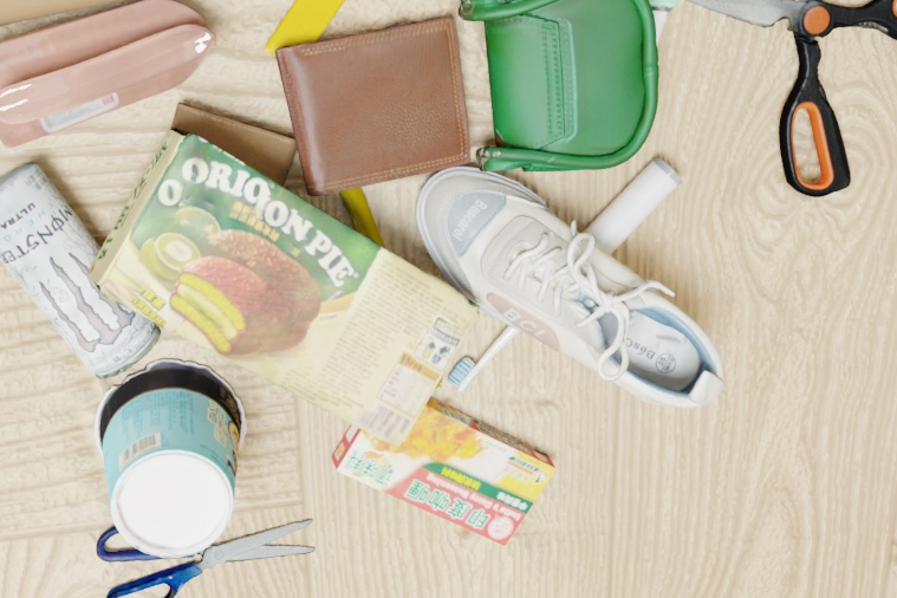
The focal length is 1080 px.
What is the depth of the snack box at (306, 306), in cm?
71.4
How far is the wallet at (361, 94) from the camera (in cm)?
72.1
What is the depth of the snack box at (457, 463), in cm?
82.7
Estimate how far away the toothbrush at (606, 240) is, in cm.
79.1
